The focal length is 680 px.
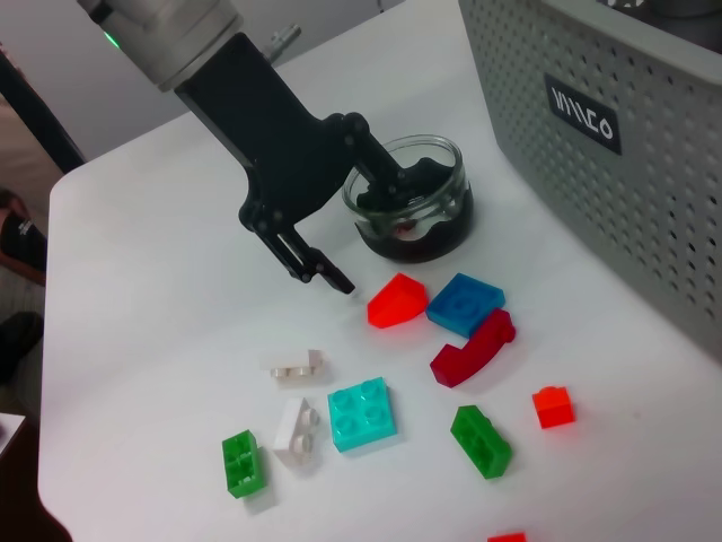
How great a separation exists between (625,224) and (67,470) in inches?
13.43

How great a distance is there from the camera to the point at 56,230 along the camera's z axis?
622mm

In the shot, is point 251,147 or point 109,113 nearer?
point 251,147

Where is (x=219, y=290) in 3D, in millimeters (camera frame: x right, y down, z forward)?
(-104, 12, 481)

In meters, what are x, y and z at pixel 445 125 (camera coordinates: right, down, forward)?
(0.059, -0.114, 0.527)

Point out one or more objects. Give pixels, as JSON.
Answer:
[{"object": "clear glass teacup", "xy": [411, 213]}]

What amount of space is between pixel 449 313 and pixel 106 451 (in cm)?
22.0

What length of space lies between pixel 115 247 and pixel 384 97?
0.26 m

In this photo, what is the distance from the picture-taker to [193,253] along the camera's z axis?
523 millimetres

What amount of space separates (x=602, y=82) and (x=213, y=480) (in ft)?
0.90

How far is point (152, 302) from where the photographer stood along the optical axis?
498 millimetres

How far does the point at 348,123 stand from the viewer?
1.203ft

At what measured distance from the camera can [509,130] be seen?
1.365ft

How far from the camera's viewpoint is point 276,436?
351mm

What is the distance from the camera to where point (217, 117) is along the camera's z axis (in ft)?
1.09

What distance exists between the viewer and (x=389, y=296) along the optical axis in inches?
15.48

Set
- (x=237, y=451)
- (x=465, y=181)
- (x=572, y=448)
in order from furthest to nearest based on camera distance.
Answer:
(x=465, y=181) → (x=237, y=451) → (x=572, y=448)

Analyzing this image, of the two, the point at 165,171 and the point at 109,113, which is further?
the point at 109,113
